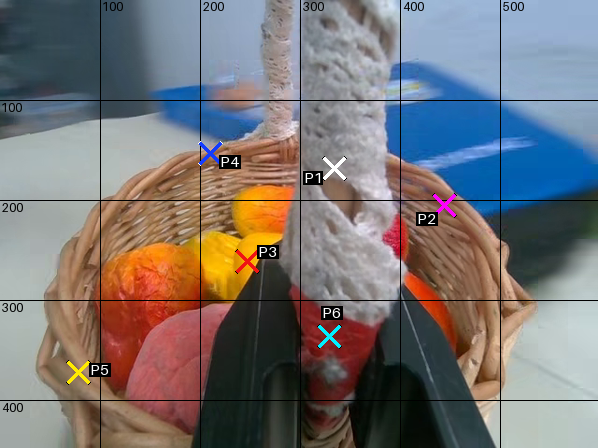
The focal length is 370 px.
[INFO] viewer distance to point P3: 20 centimeters
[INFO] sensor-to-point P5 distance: 11 centimeters
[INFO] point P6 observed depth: 6 centimeters
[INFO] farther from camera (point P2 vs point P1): Point P2
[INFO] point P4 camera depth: 25 centimeters
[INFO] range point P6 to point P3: 14 centimeters
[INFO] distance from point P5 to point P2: 18 centimeters
